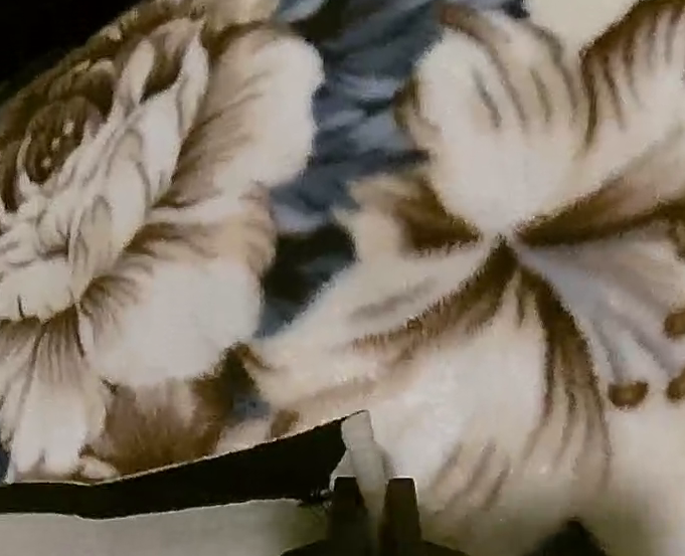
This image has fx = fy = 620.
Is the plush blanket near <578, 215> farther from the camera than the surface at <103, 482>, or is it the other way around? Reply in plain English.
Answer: Looking at the plush blanket near <578, 215> and the surface at <103, 482>, the one further back is the surface at <103, 482>.
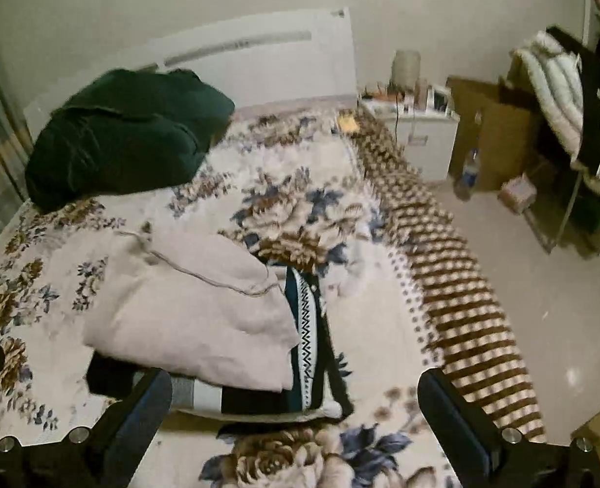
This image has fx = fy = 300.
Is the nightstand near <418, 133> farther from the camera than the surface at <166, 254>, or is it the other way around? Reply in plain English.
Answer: Looking at the nightstand near <418, 133> and the surface at <166, 254>, the one further back is the nightstand near <418, 133>.
